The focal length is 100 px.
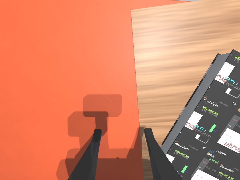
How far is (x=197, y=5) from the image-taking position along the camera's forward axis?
0.122 metres

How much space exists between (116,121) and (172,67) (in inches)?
4.15

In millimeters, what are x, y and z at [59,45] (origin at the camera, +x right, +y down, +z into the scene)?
(-83, -60, 138)

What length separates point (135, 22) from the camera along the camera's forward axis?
0.420 feet

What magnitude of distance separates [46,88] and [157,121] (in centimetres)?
16.7

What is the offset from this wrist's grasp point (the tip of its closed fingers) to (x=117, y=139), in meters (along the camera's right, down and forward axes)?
(-0.007, 0.024, 0.024)

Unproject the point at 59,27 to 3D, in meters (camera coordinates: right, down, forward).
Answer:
(-0.081, -0.083, 0.135)

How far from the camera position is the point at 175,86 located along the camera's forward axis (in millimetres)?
136

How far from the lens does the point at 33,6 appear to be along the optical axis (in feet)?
0.437

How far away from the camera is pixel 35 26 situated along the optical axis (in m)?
0.136

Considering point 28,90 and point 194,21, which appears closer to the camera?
point 194,21

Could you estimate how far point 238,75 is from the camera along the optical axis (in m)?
0.112

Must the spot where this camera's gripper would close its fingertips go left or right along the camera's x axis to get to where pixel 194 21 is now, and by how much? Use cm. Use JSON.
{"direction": "right", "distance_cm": 8.8}

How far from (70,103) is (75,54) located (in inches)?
2.76

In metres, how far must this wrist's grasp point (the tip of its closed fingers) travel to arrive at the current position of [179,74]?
0.103

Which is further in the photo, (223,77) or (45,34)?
(45,34)

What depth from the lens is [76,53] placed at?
138mm

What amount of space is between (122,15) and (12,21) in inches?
5.85

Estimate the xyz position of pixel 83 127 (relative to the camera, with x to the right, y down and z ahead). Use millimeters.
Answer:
(-56, 56, 152)

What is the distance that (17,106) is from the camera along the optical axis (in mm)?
153

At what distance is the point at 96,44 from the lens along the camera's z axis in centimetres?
13.5

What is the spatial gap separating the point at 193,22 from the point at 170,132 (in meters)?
0.144

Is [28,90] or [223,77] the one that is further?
[28,90]

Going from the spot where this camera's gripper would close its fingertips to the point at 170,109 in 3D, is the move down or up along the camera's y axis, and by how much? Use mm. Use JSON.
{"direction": "up", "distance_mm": 24}

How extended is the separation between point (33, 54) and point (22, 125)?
0.358 feet
